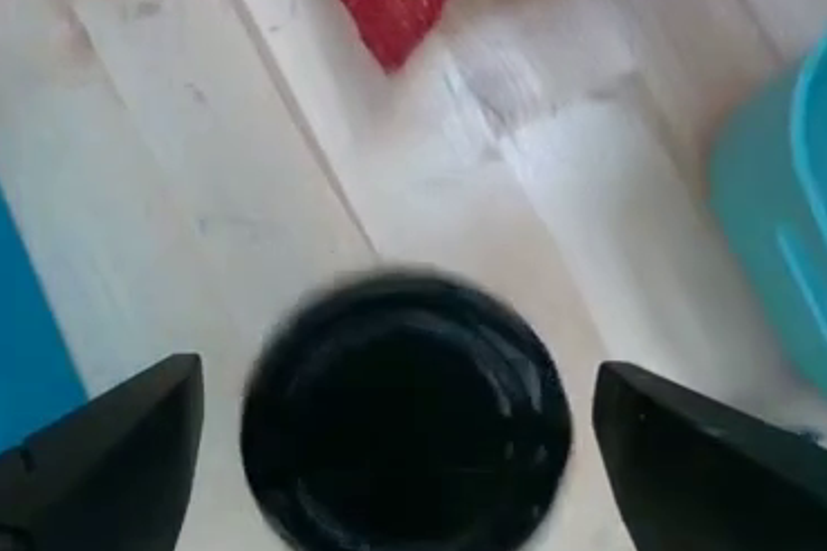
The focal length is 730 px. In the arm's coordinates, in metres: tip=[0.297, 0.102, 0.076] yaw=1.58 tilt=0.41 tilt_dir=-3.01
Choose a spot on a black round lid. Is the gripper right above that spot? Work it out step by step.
Black round lid: pixel (406, 431)
Going straight down, the gripper lands at: (405, 388)
Error right in the picture ~ 0.000 m
Error up in the picture ~ -0.004 m
Picture right, in the arm's axes = (cos(yaw), sin(yaw)) = (cos(1.58), sin(1.58)) = (-0.009, 1.000)
Picture up, in the arm's axes = (-sin(yaw), cos(yaw)) = (-1.000, -0.009)
Move = error right * picture right + error up * picture up = 0.000 * (-0.009, 1.000) + (-0.004) * (-1.000, -0.009) = (0.004, 0.000) m
Target = tip + move = (0.297, 0.102) + (0.004, 0.000) = (0.301, 0.102) m
Length of the move = sqrt(0.004**2 + 0.000**2) = 0.004 m
Lined up (within 0.02 m)? 0.004 < 0.02, so yes
